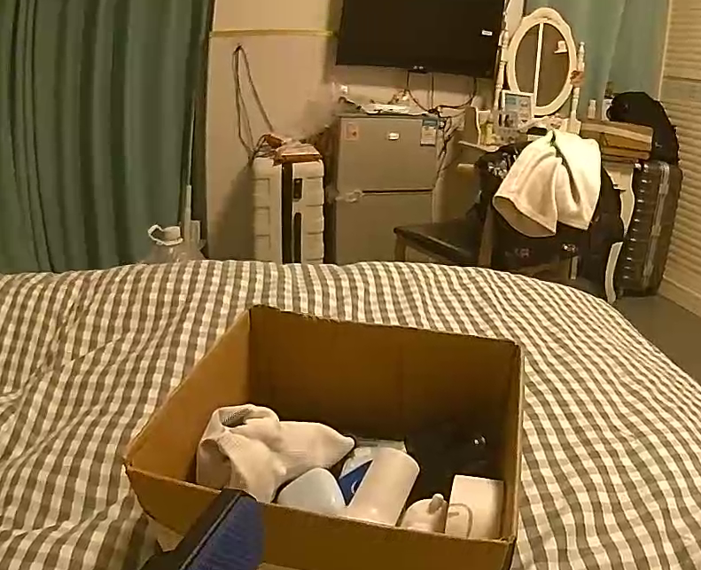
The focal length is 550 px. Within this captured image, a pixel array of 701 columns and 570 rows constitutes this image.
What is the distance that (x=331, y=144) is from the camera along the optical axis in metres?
2.196

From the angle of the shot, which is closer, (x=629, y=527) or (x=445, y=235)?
(x=629, y=527)

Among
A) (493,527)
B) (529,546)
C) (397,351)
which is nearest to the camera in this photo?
(493,527)

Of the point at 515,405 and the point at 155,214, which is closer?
the point at 515,405

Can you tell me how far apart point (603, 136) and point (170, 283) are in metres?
2.179

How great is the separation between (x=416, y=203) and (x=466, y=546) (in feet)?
6.894

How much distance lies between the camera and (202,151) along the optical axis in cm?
242.3

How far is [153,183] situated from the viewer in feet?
7.999

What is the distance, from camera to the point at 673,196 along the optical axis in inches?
96.44

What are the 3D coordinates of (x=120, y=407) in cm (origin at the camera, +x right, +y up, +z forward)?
(-23.0, -11.0, 49.2)

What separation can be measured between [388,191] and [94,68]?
59.64 inches

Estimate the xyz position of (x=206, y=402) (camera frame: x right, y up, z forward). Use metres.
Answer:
(-0.108, -0.082, 0.385)

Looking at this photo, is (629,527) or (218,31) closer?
(629,527)

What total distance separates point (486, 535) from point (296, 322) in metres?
0.232

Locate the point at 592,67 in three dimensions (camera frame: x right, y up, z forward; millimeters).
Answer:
(1190, 1171, 2501)

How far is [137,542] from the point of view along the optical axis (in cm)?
34.6

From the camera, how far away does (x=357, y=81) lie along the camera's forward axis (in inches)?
95.16

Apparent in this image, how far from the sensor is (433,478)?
370 mm

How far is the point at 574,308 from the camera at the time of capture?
75.1cm

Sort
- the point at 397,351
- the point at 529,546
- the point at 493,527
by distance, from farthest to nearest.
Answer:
the point at 397,351, the point at 529,546, the point at 493,527

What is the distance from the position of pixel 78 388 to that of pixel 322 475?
0.300 meters

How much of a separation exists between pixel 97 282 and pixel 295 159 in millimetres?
1484

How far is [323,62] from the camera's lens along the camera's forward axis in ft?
7.785
